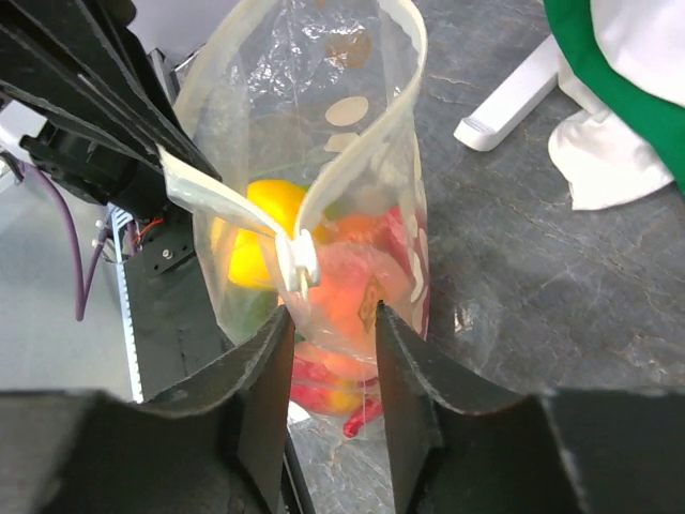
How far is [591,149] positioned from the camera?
0.299 meters

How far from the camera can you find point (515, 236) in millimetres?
322

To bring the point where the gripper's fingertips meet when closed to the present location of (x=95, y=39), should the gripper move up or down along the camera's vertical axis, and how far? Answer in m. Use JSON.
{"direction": "up", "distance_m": 0.089}

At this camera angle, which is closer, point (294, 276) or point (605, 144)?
point (294, 276)

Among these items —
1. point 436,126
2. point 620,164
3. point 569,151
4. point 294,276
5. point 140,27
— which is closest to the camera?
point 294,276

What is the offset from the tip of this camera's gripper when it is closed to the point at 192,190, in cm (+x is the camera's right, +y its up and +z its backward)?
(-4.7, 4.3, 1.0)

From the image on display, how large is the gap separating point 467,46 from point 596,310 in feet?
0.919

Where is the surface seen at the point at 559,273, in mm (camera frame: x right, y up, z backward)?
(157, -11, -299)

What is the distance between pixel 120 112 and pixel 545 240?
28.7cm

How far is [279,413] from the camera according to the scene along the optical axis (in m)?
0.108

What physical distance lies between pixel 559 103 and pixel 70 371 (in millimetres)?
561

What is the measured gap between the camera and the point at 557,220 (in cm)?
31.3

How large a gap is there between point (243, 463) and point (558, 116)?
0.371 meters

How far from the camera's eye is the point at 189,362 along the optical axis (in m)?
0.398

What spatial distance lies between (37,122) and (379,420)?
0.383 m

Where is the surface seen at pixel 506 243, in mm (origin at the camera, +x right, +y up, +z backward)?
(128, 11, -322)

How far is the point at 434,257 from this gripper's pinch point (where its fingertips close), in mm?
209

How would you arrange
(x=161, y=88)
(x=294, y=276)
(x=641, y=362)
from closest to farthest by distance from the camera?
(x=294, y=276), (x=161, y=88), (x=641, y=362)

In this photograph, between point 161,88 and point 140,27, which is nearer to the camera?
point 161,88

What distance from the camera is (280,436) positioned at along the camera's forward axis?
0.108 meters

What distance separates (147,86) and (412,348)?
153mm

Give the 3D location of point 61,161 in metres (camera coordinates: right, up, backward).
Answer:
(-0.248, 0.086, -0.368)

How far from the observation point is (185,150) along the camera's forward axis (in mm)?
156

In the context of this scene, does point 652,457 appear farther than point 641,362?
No

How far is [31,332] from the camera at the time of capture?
1.699 feet

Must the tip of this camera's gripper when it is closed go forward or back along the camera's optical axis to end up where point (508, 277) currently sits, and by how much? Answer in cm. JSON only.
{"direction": "forward", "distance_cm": 16.3}

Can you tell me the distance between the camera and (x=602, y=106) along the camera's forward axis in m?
0.300
